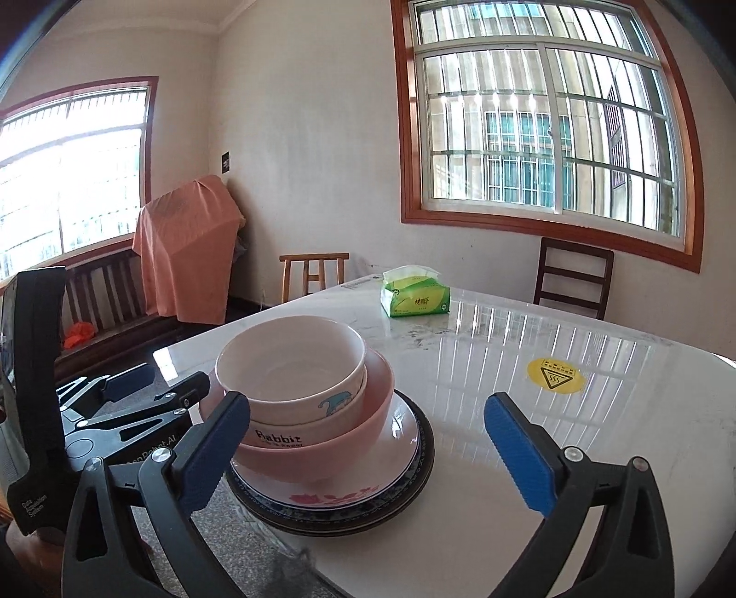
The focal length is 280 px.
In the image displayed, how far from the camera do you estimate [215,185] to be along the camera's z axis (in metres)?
2.035

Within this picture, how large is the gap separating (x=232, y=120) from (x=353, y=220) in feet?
5.818

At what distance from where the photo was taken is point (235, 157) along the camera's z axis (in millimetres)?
2063

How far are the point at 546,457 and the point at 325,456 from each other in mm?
126

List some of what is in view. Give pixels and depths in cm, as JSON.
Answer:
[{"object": "green tissue pack", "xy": [414, 298], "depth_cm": 57.1}, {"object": "flowered white plate", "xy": [368, 492], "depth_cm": 17.5}, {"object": "yellow warning sticker", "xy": [556, 374], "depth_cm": 35.2}, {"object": "pink bowl", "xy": [354, 437], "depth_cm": 16.4}, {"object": "dark-rimmed plate", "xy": [426, 465], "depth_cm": 20.9}, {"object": "white bowl", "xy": [294, 367], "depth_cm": 23.6}]

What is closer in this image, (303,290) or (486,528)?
(486,528)

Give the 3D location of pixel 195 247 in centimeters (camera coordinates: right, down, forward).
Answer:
(-126.8, -48.7, 180.4)

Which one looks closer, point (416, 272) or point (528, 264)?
point (416, 272)

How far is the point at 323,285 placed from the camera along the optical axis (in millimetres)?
1597

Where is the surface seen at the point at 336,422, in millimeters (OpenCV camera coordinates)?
(-19, 69, 171)

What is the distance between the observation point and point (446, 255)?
1.290 m

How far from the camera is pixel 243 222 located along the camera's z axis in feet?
6.962

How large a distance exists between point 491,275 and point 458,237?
22.9 centimetres

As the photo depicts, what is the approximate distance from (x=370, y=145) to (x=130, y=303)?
241.8 cm

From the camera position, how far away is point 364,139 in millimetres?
1345

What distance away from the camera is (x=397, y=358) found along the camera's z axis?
16.97 inches

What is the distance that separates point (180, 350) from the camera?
17.90 inches

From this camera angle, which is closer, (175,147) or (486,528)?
(486,528)
